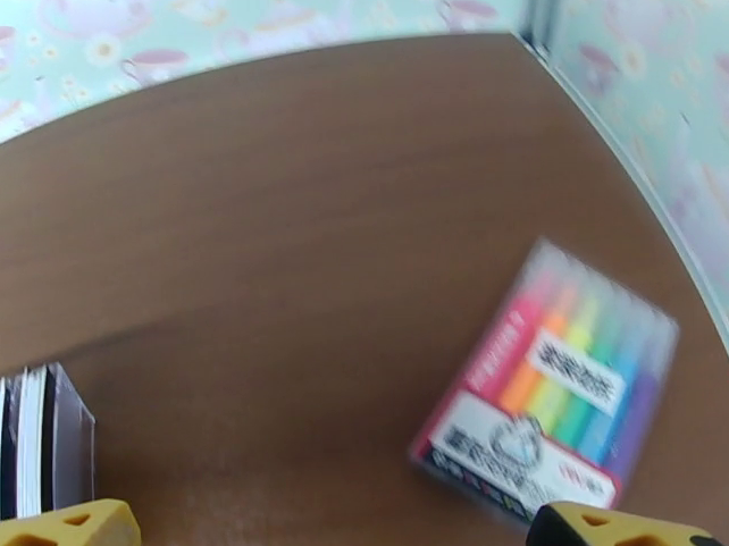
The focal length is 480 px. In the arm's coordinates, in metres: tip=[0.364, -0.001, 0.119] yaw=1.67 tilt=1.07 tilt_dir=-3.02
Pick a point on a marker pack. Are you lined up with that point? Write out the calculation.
Marker pack: pixel (546, 396)
Spot straight below the gripper: (366, 543)
Gap right in the picture ≈ 0.080 m
Gap up in the picture ≈ 0.057 m
Picture right, in the arm's axes = (cos(yaw), sin(yaw)) = (cos(1.67), sin(1.67)) = (-0.099, 0.995)
Picture up, in the arm's axes = (-sin(yaw), cos(yaw)) = (-0.995, -0.099)
Move = gap right × picture right + gap up × picture up = 0.080 × (-0.099, 0.995) + 0.057 × (-0.995, -0.099) = (-0.065, 0.074) m
New position = tip + move = (0.364, -0.001) + (-0.065, 0.074) = (0.299, 0.073) m
Distance to move = √((-0.065)² + 0.074²) = 0.098 m
Lined up (within 0.02 m)? 0.098 ≥ 0.02, so no
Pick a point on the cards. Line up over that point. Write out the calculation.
Cards: pixel (18, 442)
Spot straight below the gripper: (366, 543)
Gap right in the picture ≈ -0.130 m
Gap up in the picture ≈ 0.019 m
Picture right, in the arm's axes = (cos(yaw), sin(yaw)) = (cos(1.67), sin(1.67)) = (-0.099, 0.995)
Picture up, in the arm's axes = (-sin(yaw), cos(yaw)) = (-0.995, -0.099)
Move = gap right × picture right + gap up × picture up = -0.130 × (-0.099, 0.995) + 0.019 × (-0.995, -0.099) = (-0.006, -0.131) m
New position = tip + move = (0.364, -0.001) + (-0.006, -0.131) = (0.358, -0.132) m
Distance to move = √((-0.006)² + (-0.131)²) = 0.131 m
Already lined up (within 0.02 m)? 0.131 ≥ 0.02, so no
